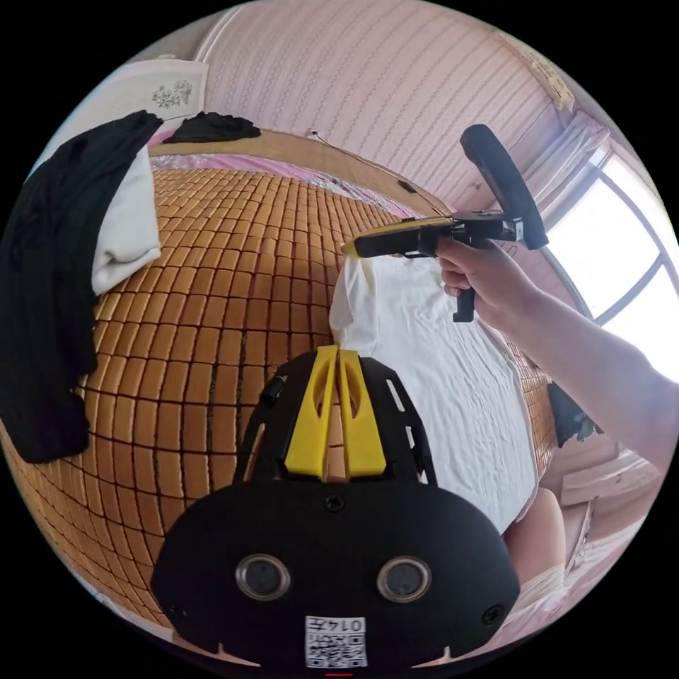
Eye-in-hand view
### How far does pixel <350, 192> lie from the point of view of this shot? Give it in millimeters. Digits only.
545

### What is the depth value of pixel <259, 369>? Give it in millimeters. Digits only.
187

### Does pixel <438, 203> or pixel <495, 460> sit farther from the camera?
pixel <438, 203>

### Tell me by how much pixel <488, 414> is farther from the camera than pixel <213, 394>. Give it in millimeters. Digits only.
146

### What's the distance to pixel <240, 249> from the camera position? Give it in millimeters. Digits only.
244

